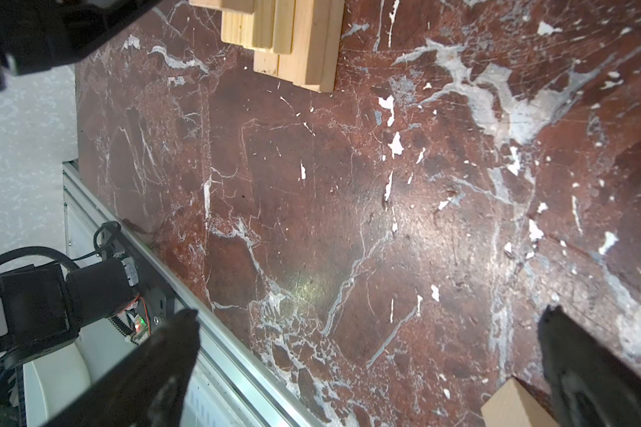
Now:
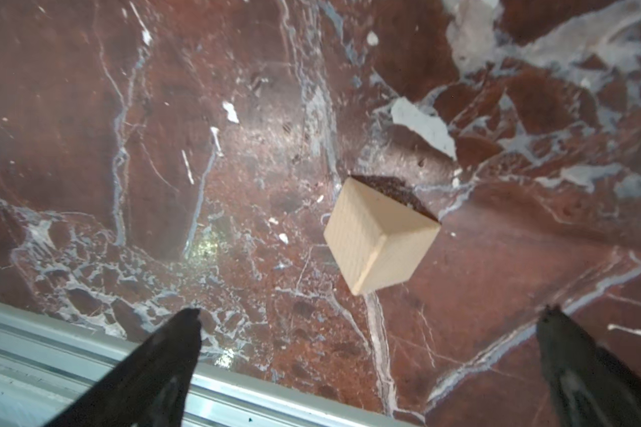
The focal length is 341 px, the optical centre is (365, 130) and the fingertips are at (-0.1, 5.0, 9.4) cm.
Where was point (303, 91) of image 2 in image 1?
[493, 305]
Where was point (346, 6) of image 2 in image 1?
[538, 267]
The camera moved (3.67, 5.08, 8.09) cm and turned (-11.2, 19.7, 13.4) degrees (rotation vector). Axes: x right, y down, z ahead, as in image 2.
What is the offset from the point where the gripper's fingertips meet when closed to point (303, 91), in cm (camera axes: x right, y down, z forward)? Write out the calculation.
In image 1: (493, 305)
Lens distortion: small, but non-square pixels can throw off triangulation
Depth by eye ≈ 12.3 cm
Right of the camera = (x - centre x) × depth / focal length = (303 - 365) × 12.3 / 341 = -2.2 cm
Down from the camera = (y - centre y) × depth / focal length = (91 - 130) × 12.3 / 341 = -1.4 cm
Offset = (right, down, depth) - fingertips = (-2.2, -1.4, 12.3) - (-0.1, 5.0, 9.4) = (-2.1, -6.4, 2.9) cm
Would closing now pinch that exact spot? no
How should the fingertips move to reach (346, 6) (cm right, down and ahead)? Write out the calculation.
In image 1: (538, 267)
Lens distortion: small, but non-square pixels can throw off triangulation
Depth by eye ≈ 10.9 cm
Right of the camera ≈ -0.6 cm
Down from the camera ≈ -3.7 cm
Offset = (right, down, depth) - fingertips = (-0.6, -3.7, 10.9) - (-0.1, 5.0, 9.4) = (-0.5, -8.7, 1.5) cm
Would closing now pinch that exact spot? no
